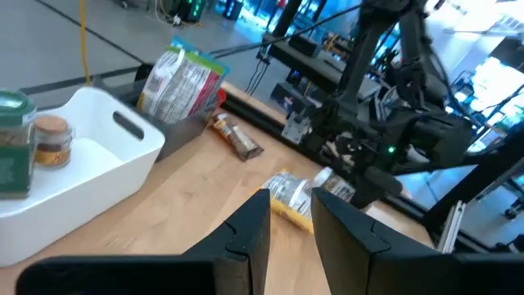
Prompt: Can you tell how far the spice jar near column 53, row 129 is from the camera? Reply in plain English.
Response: Approximately 29.4 cm.

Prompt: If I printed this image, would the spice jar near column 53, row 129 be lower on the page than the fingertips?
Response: No.

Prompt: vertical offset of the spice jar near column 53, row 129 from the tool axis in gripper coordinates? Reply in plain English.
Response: The up/down move of the end effector in its own frame that lines it up with the spice jar near column 53, row 129 is 2.4 cm down.

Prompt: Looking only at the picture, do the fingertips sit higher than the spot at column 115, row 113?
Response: No.

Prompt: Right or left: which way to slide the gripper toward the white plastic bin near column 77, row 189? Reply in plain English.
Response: It's left for the white plastic bin.

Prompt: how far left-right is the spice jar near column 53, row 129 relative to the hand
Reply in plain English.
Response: 24.7 cm to the left, approximately.

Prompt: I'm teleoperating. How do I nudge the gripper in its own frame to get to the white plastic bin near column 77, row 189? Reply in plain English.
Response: The gripper should go 17.7 cm to the left, 5.8 cm down and 11.1 cm forward.

